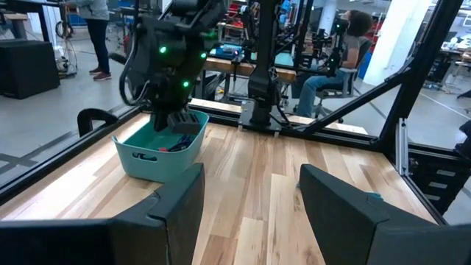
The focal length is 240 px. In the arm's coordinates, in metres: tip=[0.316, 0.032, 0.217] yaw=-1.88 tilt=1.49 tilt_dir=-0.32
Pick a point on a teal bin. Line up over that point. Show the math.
Teal bin: at (156, 165)
Spot straight below the gripper: below the picture
Error right in the picture ≈ -0.136 m
Error up in the picture ≈ 0.268 m
Picture right, in the arm's axes = (cos(yaw), sin(yaw)) = (cos(-1.88), sin(-1.88)) = (-0.304, -0.953)
Picture up, in the arm's axes = (-sin(yaw), cos(yaw)) = (0.953, -0.304)
Move = error right × picture right + error up × picture up = -0.136 × (-0.304, -0.953) + 0.268 × (0.953, -0.304) = (0.297, 0.048) m
New position = tip + move = (0.316, 0.032) + (0.297, 0.048) = (0.613, 0.080) m
Length of the move = √(0.297² + 0.048²) = 0.301 m
Already lined up (within 0.02 m)? 0.301 ≥ 0.02, so no
